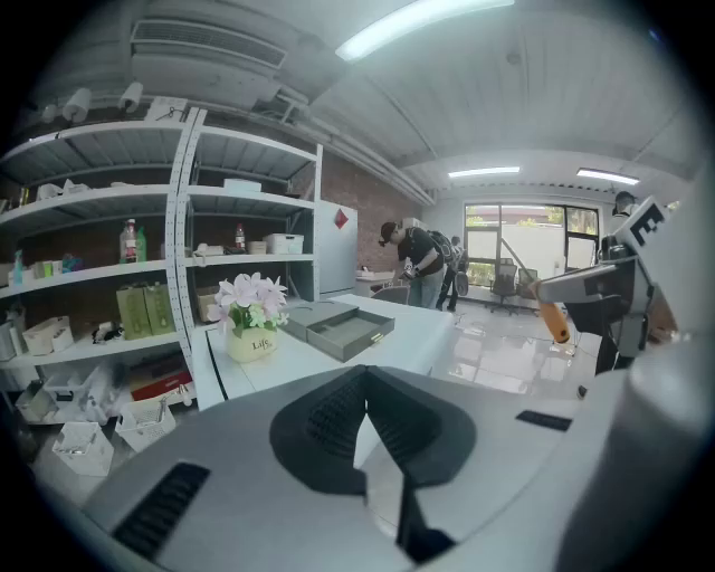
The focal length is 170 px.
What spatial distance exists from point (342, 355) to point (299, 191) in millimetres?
2079

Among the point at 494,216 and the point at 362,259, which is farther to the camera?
the point at 494,216

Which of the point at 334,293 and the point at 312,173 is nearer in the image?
the point at 334,293

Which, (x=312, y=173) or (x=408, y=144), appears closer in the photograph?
(x=312, y=173)

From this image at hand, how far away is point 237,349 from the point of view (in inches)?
12.07

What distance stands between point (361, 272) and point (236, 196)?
1890 millimetres

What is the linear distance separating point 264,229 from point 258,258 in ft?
2.35

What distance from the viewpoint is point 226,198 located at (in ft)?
2.77

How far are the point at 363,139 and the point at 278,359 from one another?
10.157 ft

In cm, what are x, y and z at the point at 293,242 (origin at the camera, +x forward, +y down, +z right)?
(121.7, -32.4, -50.0)

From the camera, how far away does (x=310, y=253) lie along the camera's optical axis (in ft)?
4.54

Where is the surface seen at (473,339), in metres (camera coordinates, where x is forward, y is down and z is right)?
(2.197, 0.812, 1.719)

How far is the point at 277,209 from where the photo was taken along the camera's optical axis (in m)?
1.28

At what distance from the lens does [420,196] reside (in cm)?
362.2

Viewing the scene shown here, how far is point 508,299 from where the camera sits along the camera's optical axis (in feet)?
11.21

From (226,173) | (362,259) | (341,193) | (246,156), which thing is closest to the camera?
(246,156)

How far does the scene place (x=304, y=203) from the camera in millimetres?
1201

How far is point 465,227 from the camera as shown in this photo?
4.21 metres

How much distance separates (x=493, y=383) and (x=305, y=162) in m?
2.74

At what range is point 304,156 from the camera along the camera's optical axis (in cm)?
112.5

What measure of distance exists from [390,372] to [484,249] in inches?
209.27

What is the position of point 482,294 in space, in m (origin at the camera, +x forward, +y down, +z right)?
(3.971, 0.245, 3.328)

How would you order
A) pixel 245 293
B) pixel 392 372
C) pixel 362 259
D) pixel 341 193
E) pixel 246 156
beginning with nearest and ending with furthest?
pixel 392 372, pixel 245 293, pixel 246 156, pixel 341 193, pixel 362 259
